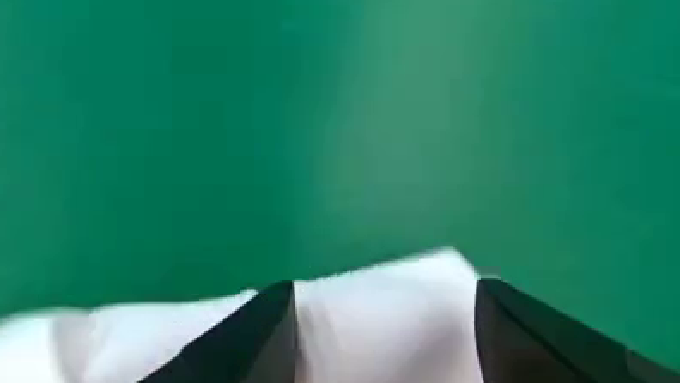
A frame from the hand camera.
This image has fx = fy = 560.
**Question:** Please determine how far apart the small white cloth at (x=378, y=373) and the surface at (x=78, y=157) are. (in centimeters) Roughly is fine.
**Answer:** 9

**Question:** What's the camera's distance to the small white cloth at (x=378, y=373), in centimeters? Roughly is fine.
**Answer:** 14

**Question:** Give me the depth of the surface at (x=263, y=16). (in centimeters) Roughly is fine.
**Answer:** 14

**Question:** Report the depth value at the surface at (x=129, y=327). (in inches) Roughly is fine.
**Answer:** 5

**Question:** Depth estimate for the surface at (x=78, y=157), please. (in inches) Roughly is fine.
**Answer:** 5

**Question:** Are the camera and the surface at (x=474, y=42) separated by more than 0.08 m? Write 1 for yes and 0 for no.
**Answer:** 1

